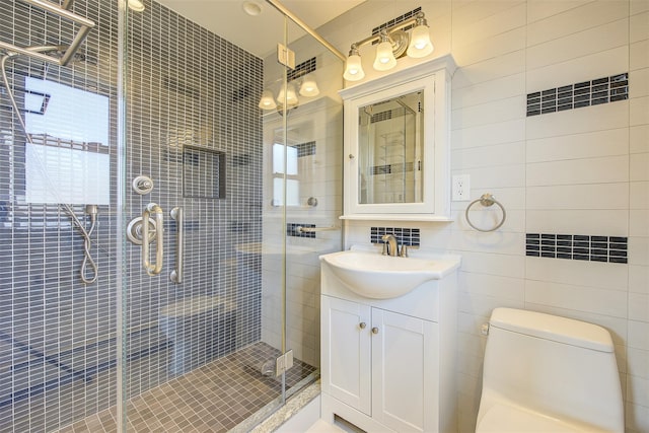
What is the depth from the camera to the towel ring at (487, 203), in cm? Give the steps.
Edge pixels: (464, 213), (506, 213)
Physical span across the line of sight ≈ 19.7 cm
Span in the image = 506 - 464 = 42 px
Focal length ≈ 260 px
Distance from the camera = focal length × physical span / span in the image = 260 × 19.7 / 42 = 122.0 cm
